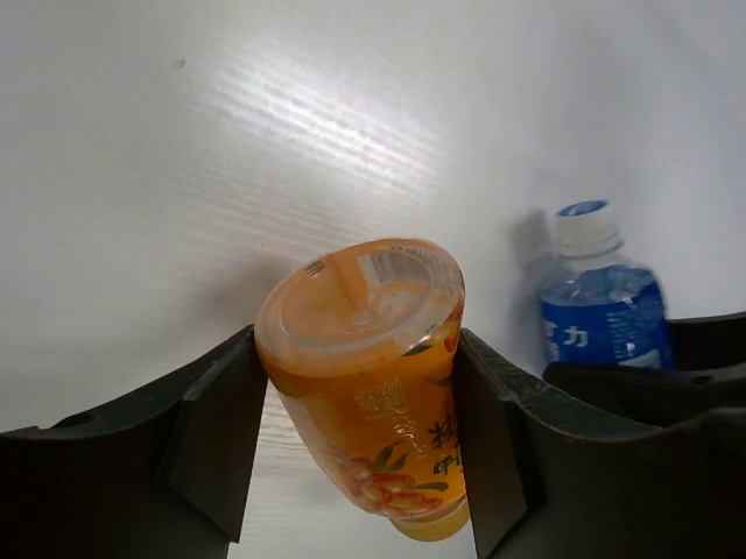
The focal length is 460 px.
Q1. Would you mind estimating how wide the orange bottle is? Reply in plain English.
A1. From the image, the width of the orange bottle is estimated at 4.8 centimeters.

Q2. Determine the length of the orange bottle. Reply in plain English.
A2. The longest visible dimension of the orange bottle is 8.5 centimeters.

